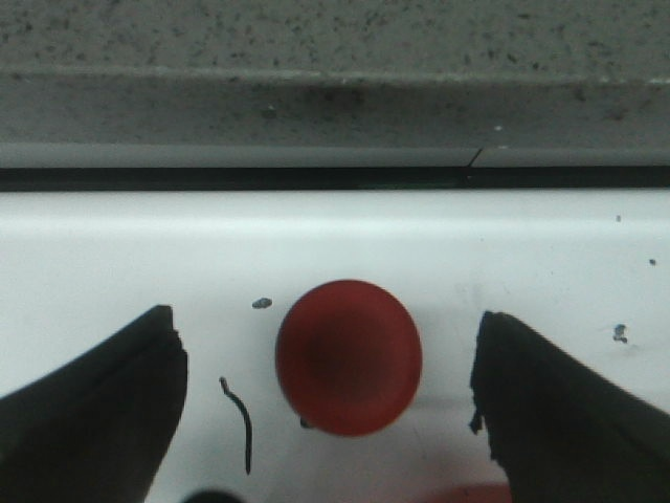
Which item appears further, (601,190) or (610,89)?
(601,190)

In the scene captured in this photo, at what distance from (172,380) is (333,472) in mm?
108

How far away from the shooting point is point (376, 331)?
0.134 meters

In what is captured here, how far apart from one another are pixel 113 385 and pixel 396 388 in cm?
7.2

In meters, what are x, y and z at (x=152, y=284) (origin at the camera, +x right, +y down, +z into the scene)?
(-0.075, 0.023, 0.210)

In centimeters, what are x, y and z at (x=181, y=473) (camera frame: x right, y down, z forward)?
(-5.6, 8.9, 18.9)

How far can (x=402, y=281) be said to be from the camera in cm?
21.6

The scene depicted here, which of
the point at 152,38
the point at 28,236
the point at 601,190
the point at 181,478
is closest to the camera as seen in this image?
the point at 152,38

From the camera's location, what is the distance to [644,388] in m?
0.207

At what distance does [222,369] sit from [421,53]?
5.39 inches

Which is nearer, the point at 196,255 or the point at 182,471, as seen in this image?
the point at 182,471

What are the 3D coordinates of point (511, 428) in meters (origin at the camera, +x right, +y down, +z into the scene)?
(0.032, 0.037, 0.096)

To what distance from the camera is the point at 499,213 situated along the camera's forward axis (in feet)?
0.749

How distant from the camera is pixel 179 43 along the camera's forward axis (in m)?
0.136

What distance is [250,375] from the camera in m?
0.200

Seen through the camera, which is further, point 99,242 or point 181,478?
point 99,242

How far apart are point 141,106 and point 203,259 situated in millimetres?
83

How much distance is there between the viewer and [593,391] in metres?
0.078

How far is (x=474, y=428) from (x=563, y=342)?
0.053 m

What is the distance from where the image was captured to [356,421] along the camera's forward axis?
0.415 feet

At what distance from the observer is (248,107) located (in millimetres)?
147

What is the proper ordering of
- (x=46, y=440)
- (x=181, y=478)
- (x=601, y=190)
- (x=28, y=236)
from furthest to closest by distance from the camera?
(x=601, y=190), (x=28, y=236), (x=181, y=478), (x=46, y=440)

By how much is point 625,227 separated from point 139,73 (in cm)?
20.7
